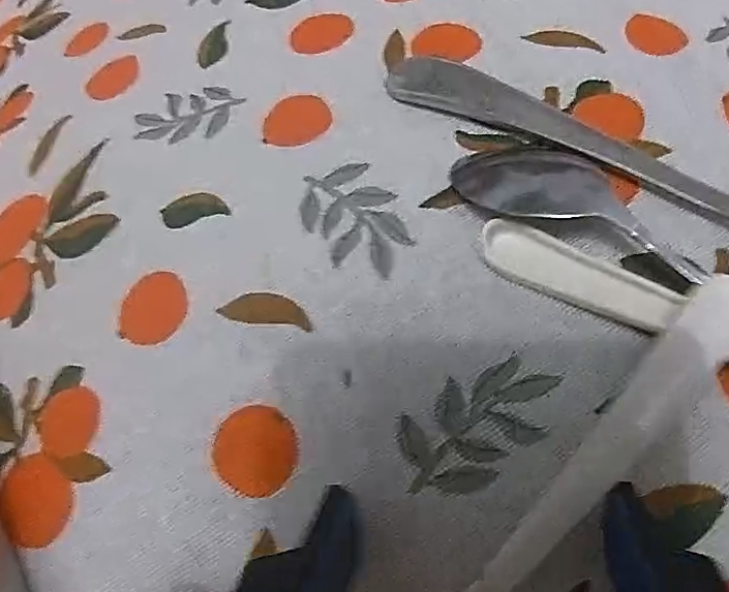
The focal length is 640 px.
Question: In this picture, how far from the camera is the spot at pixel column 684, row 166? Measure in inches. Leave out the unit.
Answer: 6.0

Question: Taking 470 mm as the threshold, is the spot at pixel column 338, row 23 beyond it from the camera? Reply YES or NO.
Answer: NO

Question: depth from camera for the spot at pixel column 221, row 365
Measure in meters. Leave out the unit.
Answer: 0.150

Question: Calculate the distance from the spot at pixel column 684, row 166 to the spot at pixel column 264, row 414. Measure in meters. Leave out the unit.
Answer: 0.124

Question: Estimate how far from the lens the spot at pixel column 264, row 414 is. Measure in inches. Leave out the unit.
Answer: 5.6

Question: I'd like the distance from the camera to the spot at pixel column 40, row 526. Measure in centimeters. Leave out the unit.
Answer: 14.0

